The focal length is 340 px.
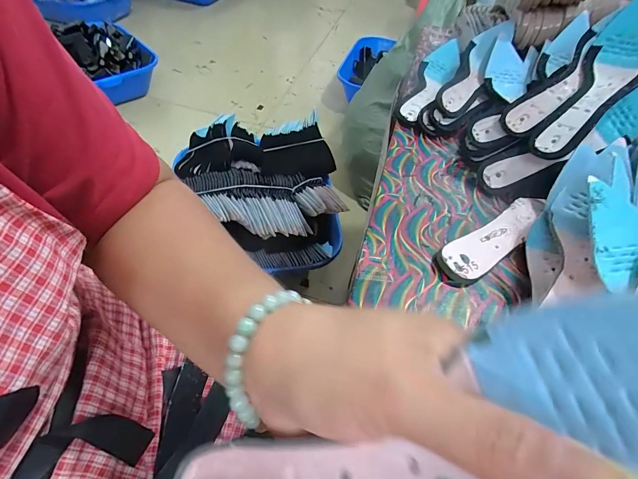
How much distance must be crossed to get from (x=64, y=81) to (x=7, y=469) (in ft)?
0.74

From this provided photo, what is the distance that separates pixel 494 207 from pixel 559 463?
14.60 inches

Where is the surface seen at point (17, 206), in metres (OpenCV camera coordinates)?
(-0.149, -0.016, 0.168)

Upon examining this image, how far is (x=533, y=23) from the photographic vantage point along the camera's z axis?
0.56 meters

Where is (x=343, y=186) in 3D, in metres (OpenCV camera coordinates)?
(0.101, -0.215, 1.381)

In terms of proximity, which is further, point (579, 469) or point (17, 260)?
point (17, 260)

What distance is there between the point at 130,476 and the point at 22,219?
214 millimetres

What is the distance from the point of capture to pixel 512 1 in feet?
1.97

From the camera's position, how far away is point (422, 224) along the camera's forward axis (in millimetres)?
389

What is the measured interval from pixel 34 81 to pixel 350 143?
122.9 centimetres

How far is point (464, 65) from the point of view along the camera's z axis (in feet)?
1.94

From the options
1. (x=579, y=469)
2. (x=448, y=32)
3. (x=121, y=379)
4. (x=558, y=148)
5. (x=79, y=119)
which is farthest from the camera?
(x=448, y=32)

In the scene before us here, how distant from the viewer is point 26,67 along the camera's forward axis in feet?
0.54

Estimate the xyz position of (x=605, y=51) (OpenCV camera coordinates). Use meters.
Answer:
(0.359, -0.235, 0.426)

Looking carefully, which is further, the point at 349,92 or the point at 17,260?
the point at 349,92

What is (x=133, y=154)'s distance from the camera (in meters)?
0.24

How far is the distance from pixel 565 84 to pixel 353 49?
2.01 m

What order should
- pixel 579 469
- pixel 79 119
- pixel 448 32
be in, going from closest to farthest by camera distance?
1. pixel 579 469
2. pixel 79 119
3. pixel 448 32

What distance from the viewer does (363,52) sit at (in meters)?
2.11

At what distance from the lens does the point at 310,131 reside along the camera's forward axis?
47.18 inches

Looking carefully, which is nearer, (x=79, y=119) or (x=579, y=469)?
(x=579, y=469)

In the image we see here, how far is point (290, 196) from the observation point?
37.68 inches

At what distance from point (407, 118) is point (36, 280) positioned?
48.7cm
